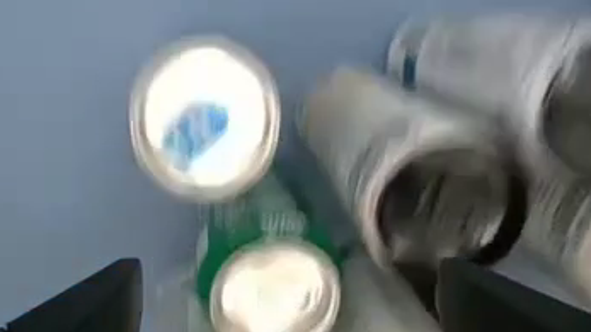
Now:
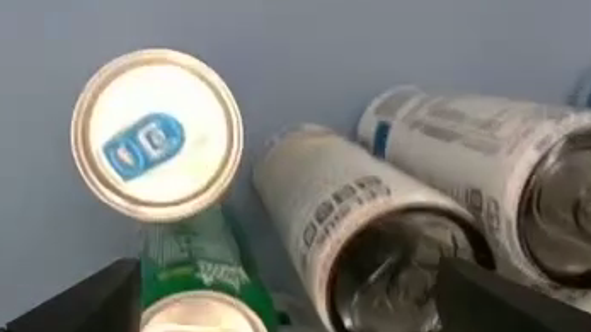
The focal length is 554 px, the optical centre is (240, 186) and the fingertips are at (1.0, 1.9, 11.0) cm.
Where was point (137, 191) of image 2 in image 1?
[194, 176]
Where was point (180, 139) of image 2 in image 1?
[224, 122]
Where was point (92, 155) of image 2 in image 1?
[151, 148]
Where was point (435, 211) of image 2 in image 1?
[460, 144]
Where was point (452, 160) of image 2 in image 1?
[474, 86]
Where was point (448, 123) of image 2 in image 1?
[466, 54]
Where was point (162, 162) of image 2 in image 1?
[212, 145]
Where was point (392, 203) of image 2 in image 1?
[420, 144]
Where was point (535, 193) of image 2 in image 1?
[556, 103]
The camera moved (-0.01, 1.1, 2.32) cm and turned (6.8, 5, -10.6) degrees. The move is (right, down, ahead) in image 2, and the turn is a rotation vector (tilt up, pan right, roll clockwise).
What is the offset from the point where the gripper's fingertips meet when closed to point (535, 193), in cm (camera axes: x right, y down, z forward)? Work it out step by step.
In image 1: (556, 103)
Lens distortion: small
Without the rotation = (556, 103) rotated by (-6.8, -5, 10.6) degrees = (497, 223)
Shift in x = 497 - 535 = -38 px
Pixels from centre = 497 - 240 = 257 px
Depth = (focal length × move right - pixels from centre × move ahead) / shift = (554 × (-0.01) - 257 × 2.32) / (-38) = (-5.54 - 596.24) / (-38) = -601.78 / (-38) = 15.8 cm
Right of the camera = (x - centre x) × depth / focal length = (535 - 240) × 15.8 / 554 = 8.4 cm
Down from the camera = (y - centre y) × depth / focal length = (193 - 186) × 15.8 / 554 = 0.2 cm
Offset = (right, down, depth) - fingertips = (8.4, 0.2, 15.8) - (1.0, 1.9, 11.0) = (7.4, -1.7, 4.8) cm
Between the fingers? no
